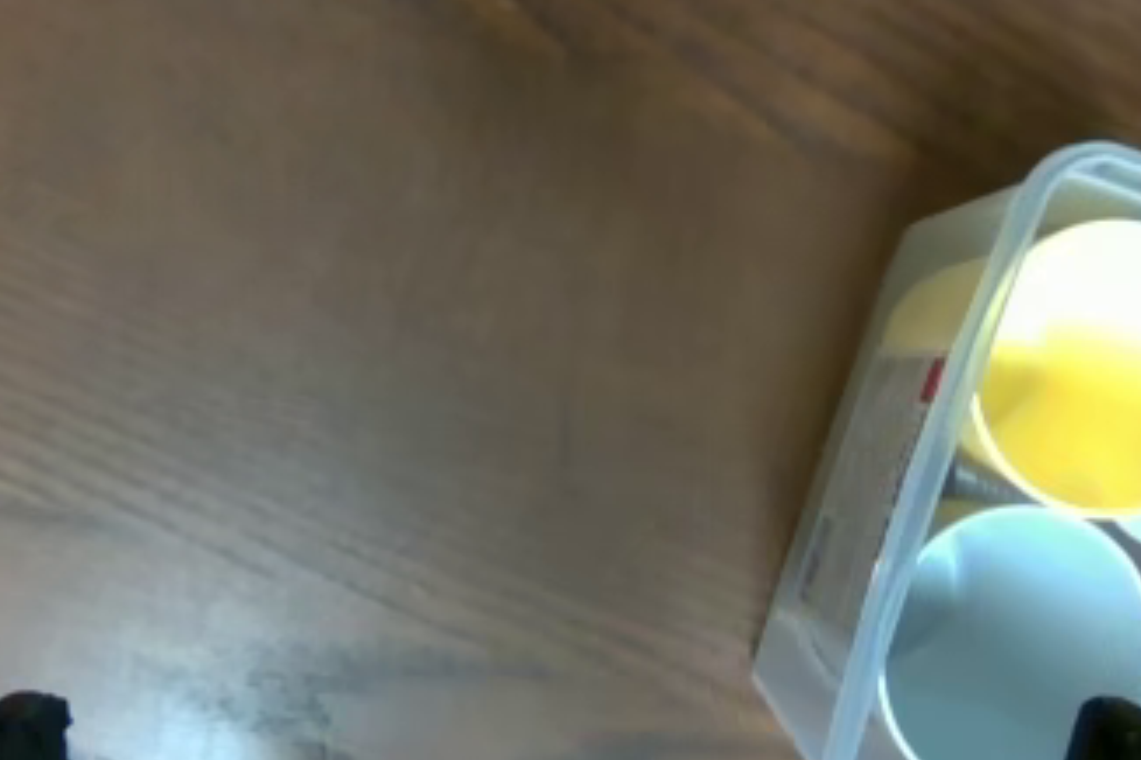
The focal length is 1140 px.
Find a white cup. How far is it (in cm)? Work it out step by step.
Position in the image: (1027, 614)
Edges: (906, 756), (1114, 548)
Apparent size = sqrt((1114 - 906)**2 + (756 - 548)**2) = 294 px
True size ~ 7.7 cm
Distance from the camera = focal length * true size / apparent size = 1140 * 7.7 / 294 = 29.9 cm
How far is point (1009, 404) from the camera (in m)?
0.286
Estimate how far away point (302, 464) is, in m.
0.348
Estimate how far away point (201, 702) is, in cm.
34.6
